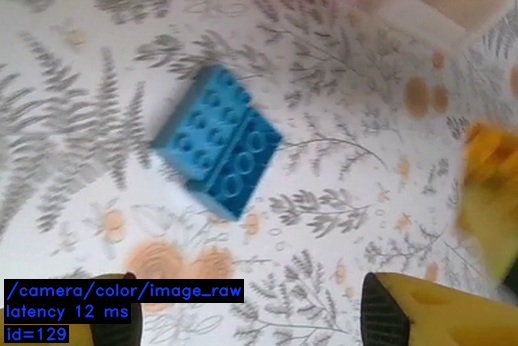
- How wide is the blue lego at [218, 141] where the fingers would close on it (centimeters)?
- roughly 3.8 cm
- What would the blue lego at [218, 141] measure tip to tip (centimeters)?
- roughly 6.4 cm
